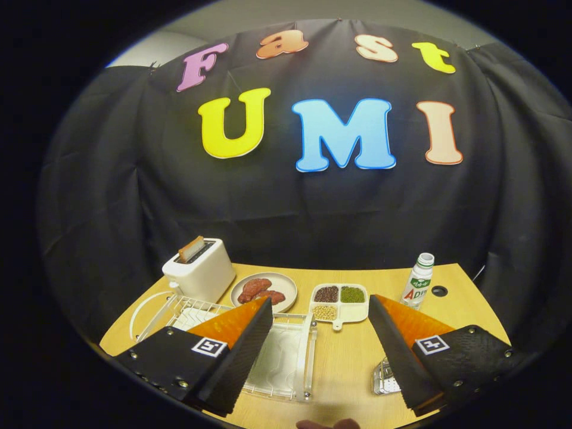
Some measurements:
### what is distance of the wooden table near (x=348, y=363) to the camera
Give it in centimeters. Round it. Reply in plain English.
The camera is separated from the wooden table near (x=348, y=363) by 26 centimeters.

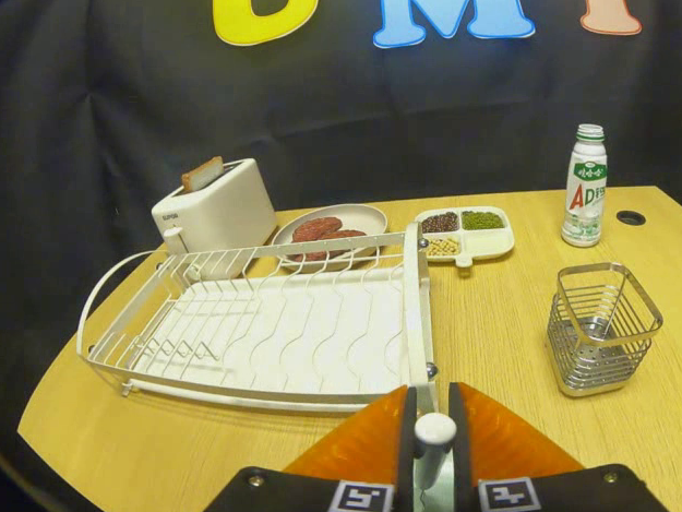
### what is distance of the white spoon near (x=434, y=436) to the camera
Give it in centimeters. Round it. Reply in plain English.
The camera is separated from the white spoon near (x=434, y=436) by 10 centimeters.

